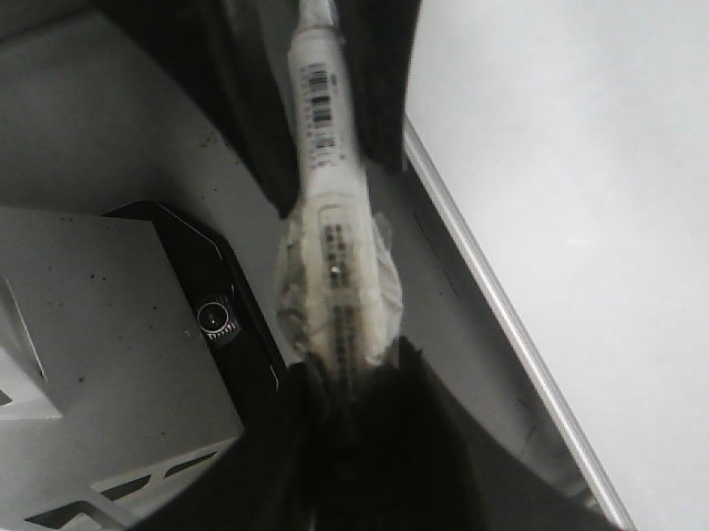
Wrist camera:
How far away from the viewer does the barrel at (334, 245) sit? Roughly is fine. The camera is 5 in from the barrel at (334, 245).
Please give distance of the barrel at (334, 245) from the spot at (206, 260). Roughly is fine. approx 35 in
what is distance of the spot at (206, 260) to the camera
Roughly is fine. The camera is 38 in from the spot at (206, 260).
